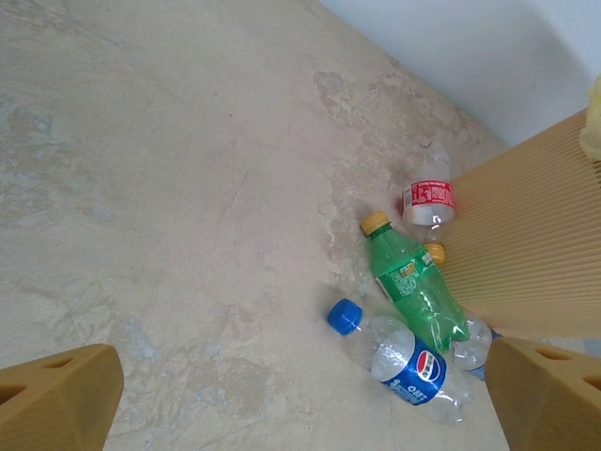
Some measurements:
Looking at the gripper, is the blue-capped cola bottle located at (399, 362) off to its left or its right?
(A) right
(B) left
A
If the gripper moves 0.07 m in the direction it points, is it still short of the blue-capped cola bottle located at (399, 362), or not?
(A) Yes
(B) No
A
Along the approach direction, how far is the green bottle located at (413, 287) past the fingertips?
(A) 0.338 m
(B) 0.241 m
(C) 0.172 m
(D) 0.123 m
B
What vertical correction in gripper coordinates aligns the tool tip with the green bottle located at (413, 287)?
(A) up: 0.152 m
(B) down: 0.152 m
B
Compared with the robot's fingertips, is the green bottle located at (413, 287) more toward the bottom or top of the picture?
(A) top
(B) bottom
A
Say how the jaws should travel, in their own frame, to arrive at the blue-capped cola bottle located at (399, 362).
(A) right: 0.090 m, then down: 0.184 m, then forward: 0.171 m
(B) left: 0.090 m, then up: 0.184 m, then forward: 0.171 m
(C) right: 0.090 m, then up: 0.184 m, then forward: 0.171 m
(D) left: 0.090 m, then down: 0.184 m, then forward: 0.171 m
A
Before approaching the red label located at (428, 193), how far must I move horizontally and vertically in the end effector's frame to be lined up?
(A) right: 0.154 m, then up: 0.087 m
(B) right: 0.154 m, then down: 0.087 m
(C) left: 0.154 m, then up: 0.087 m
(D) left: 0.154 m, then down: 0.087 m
B
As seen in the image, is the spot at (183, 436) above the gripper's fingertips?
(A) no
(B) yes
A
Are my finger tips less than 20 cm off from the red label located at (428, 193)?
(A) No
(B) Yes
A
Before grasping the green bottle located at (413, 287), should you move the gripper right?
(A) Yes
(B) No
A
